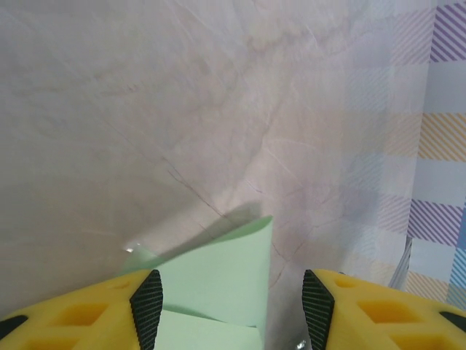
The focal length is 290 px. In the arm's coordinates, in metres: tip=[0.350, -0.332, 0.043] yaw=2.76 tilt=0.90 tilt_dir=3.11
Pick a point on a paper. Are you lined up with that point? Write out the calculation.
Paper: at (218, 280)
Going straight down, the gripper lands at: (183, 262)
Error right in the picture ≈ 0.019 m
Error up in the picture ≈ -0.015 m
Picture right, in the arm's axes = (cos(yaw), sin(yaw)) = (cos(2.76), sin(2.76)) = (-0.928, 0.372)
Picture up, in the arm's axes = (-sin(yaw), cos(yaw)) = (-0.372, -0.928)
Move = error right × picture right + error up × picture up = 0.019 × (-0.928, 0.372) + (-0.015) × (-0.372, -0.928) = (-0.012, 0.021) m
Target = tip + move = (0.350, -0.332) + (-0.012, 0.021) = (0.338, -0.311) m
Distance to move = √((-0.012)² + 0.021²) = 0.024 m
Lined up (within 0.02 m)? 0.024 ≥ 0.02, so no
